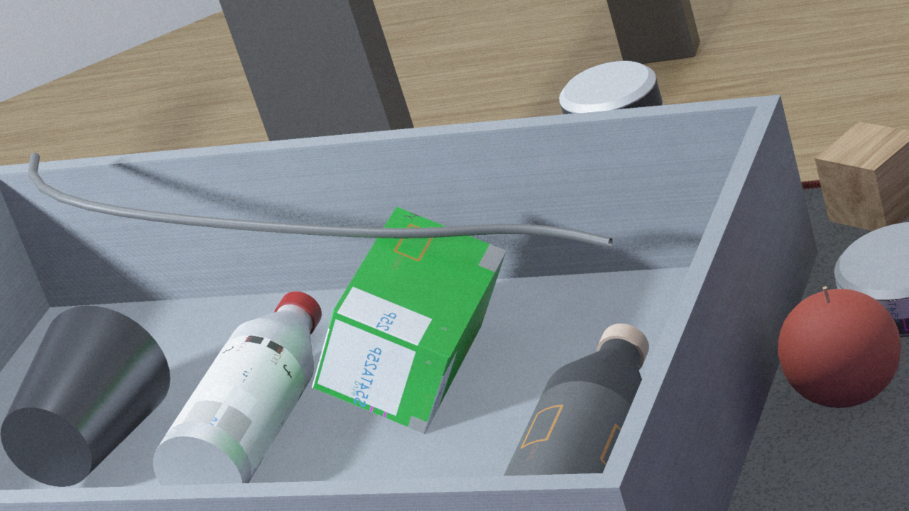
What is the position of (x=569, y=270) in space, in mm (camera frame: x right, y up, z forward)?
(78, -10, 1676)

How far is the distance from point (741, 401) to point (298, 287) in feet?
1.387

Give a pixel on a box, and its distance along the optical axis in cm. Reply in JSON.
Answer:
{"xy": [407, 322], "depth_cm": 153.3}

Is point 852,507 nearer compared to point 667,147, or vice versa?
point 852,507

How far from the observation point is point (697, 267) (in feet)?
4.632

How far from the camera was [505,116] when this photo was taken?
403.3 centimetres

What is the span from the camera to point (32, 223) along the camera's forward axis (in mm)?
1805

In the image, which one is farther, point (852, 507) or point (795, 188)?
point (795, 188)

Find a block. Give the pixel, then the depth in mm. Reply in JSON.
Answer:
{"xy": [866, 177], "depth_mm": 1600}

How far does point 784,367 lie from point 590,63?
2686mm

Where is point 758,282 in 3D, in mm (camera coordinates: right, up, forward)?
(184, -17, 1495)

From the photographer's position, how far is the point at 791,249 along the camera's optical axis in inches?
61.57

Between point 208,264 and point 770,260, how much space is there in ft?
1.476

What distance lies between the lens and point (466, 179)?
1.661m

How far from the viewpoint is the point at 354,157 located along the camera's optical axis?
167.9 cm

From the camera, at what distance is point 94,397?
1583mm

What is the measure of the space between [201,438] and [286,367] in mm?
98

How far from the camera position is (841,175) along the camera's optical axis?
161.7 centimetres

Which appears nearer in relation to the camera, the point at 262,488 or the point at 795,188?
the point at 262,488
